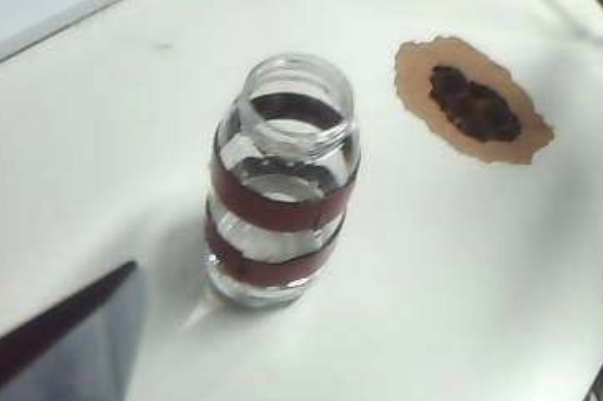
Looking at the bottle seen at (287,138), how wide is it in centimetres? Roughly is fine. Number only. 6
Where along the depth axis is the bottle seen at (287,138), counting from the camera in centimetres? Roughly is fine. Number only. 28
